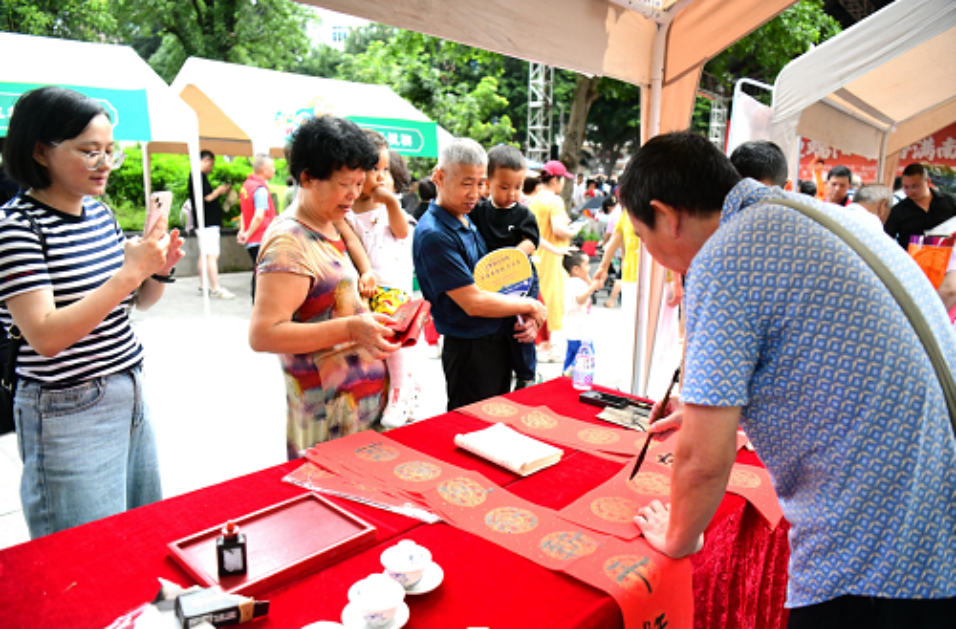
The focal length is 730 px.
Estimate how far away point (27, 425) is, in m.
1.53
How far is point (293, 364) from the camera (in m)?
1.74
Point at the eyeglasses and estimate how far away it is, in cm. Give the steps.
Position in the image: (96, 157)
Opposite edges: (50, 144), (121, 163)
Apparent size = √((121 - 50)² + (163 - 144)²) = 73 px
Actual size ≈ 15.5 cm
Distance from the camera = focal length · actual size / apparent size = 730 · 15.5 / 73 = 155.0 cm
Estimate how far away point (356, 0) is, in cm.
193.5
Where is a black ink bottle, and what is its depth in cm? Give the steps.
Position in the image: (230, 551)
Opposite edges: (230, 522), (230, 576)
Apparent size = 576 - 522 = 54 px
Actual size ≈ 8.7 cm
Distance from the camera = focal length · actual size / apparent size = 730 · 8.7 / 54 = 117.6 cm
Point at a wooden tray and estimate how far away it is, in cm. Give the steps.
Position in the image: (278, 543)
Opposite edges: (180, 564), (373, 526)
Apparent size = √((373 - 180)² + (564 - 526)²) = 197 px
Actual size ≈ 34.7 cm
Distance from the camera = focal length · actual size / apparent size = 730 · 34.7 / 197 = 128.6 cm
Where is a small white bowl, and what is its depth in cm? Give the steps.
Position in the image: (377, 599)
Opposite edges: (352, 584), (396, 608)
Apparent size = √((396 - 352)² + (608 - 584)²) = 50 px
Actual size ≈ 7.5 cm
Distance from the camera = focal length · actual size / apparent size = 730 · 7.5 / 50 = 109.5 cm
